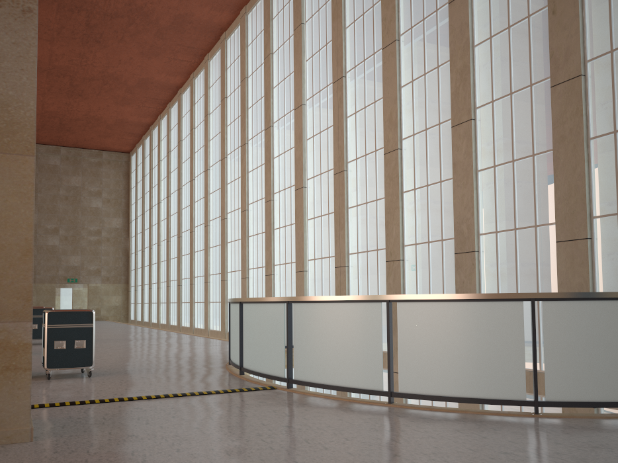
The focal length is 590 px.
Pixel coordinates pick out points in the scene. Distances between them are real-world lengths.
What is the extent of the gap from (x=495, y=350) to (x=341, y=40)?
640 inches

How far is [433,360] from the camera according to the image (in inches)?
353

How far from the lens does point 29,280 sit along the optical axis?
23.4 feet

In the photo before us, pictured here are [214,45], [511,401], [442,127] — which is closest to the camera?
[511,401]

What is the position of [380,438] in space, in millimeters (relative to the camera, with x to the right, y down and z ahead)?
(863, 2513, 6972)

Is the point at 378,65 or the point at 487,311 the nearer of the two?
the point at 487,311

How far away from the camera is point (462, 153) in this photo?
16.0 meters

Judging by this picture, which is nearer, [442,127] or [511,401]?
[511,401]

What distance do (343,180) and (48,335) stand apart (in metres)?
12.1

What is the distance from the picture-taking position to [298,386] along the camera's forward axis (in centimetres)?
2403

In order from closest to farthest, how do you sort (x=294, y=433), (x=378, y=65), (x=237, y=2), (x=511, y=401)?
(x=294, y=433)
(x=511, y=401)
(x=378, y=65)
(x=237, y=2)

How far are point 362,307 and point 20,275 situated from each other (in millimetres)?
5233

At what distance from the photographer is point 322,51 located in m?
23.8

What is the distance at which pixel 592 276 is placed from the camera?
12333 millimetres

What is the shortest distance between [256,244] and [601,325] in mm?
21985

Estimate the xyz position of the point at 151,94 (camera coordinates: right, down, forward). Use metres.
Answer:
(-11.79, -10.27, 44.42)

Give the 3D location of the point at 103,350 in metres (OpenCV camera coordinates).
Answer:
(-7.40, 4.27, 20.75)

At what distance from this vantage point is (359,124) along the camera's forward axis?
2106cm

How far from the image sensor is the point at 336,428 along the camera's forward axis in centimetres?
758

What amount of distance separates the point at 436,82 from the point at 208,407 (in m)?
12.1

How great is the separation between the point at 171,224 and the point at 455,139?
32.4 metres

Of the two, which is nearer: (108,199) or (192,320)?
(192,320)

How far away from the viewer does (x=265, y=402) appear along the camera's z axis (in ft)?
31.5
